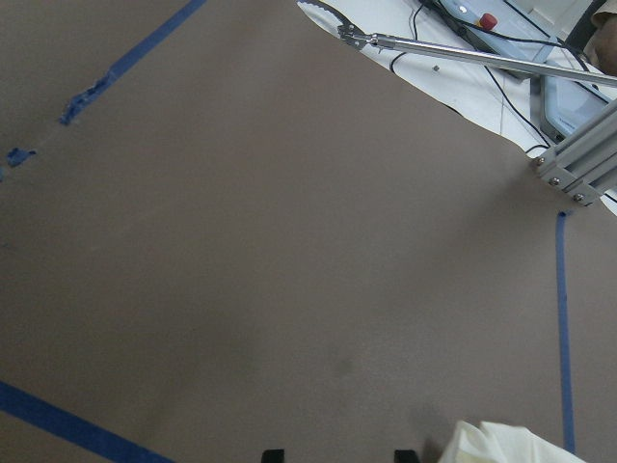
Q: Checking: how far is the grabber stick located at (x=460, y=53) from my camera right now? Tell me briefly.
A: Roughly 680 mm.
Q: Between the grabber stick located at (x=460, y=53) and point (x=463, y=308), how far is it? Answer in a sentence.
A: That's roughly 494 mm.
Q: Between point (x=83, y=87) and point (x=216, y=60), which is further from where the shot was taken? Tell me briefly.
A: Point (x=216, y=60).
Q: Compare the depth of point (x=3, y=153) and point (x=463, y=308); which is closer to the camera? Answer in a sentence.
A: That's point (x=3, y=153).
